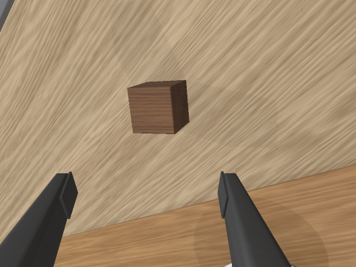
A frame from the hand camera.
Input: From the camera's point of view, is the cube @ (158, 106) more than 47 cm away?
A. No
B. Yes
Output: A
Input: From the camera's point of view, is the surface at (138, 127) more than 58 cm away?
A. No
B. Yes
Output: A
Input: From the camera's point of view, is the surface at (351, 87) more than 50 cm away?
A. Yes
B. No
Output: B
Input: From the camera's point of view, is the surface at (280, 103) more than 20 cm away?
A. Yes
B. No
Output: A
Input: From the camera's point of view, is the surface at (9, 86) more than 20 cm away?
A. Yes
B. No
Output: A
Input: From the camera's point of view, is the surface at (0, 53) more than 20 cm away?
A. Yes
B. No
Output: A
